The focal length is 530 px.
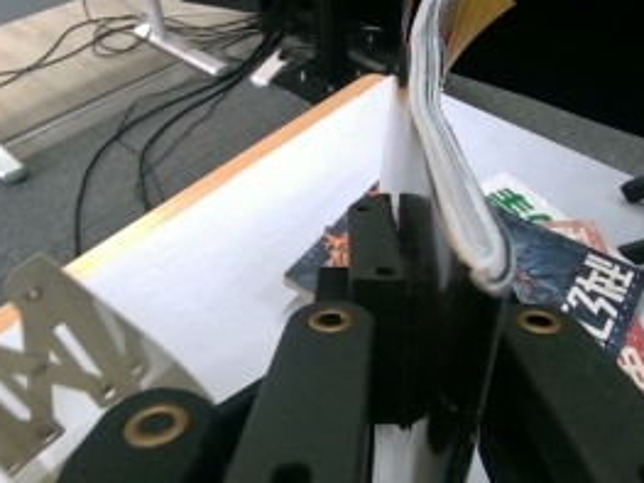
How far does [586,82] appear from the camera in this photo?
1.31m

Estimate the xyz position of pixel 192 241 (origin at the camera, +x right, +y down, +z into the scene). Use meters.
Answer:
(-0.125, 0.000, 0.533)

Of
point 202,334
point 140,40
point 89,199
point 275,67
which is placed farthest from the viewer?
point 140,40

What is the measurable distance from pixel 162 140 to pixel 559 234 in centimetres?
148.8

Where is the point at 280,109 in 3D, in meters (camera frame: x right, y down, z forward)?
(-0.137, -0.449, 1.828)

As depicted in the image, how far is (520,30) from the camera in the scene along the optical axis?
1.37 m

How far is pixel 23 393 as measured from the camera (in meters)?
0.34

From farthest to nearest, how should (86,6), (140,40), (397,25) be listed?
(86,6) > (140,40) > (397,25)

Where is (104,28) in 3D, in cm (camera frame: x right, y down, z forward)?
(-88.4, -87.1, 225.4)

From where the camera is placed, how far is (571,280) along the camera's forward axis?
43.5 centimetres

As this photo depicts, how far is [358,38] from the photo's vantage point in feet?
6.83

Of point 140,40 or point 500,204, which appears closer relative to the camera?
point 500,204

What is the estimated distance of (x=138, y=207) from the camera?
152.7 cm

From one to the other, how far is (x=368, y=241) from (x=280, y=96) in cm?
185.2

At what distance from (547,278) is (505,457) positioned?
1.321 feet

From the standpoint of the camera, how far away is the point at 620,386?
0.196 feet

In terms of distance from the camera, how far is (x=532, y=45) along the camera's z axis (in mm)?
1362

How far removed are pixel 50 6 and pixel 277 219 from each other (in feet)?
5.52

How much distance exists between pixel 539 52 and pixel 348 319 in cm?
149.5

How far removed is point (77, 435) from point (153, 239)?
19.7 centimetres

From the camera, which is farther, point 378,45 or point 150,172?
point 378,45

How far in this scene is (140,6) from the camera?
7.777 ft

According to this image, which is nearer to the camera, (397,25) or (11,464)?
(11,464)
